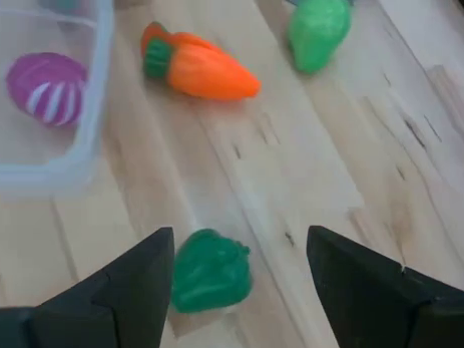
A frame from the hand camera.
If the photo were rotated 90 degrees clockwise, which would be further left: the dark green toy pepper at pixel (212, 277) or the orange carrot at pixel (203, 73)?
Answer:
the dark green toy pepper
In OpenGL-style texture coordinates with v = 0 at the bottom of the image, which has the smaller v, the orange carrot or the dark green toy pepper at pixel (212, 277)?
Answer:
the dark green toy pepper
